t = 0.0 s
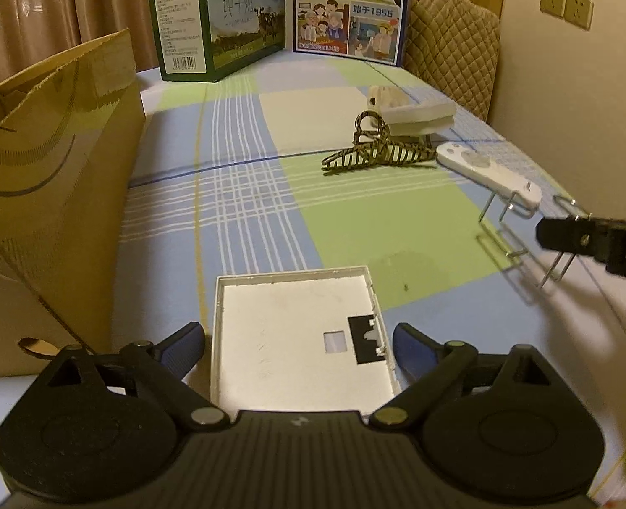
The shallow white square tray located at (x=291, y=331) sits 15.3 centimeters from the camera.
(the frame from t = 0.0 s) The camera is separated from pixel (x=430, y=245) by 21.1 centimeters.
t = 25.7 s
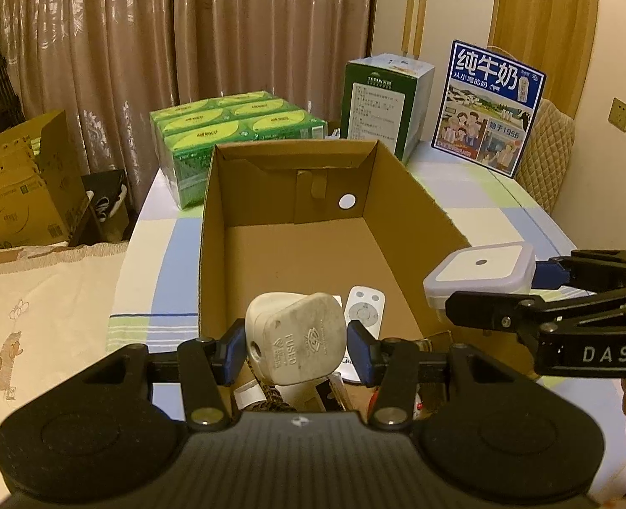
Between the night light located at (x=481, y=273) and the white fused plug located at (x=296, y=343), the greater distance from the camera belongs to the night light.
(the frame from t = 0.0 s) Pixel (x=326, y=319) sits 15.8 centimeters from the camera.
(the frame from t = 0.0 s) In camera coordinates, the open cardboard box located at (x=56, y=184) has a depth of 11.3 centimeters.
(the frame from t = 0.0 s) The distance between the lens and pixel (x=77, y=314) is 12.0 centimeters.
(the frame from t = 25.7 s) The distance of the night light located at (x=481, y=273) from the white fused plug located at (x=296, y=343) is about 10.6 centimeters.
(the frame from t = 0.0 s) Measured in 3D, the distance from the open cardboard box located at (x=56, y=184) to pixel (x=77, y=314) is 6.5 centimeters.
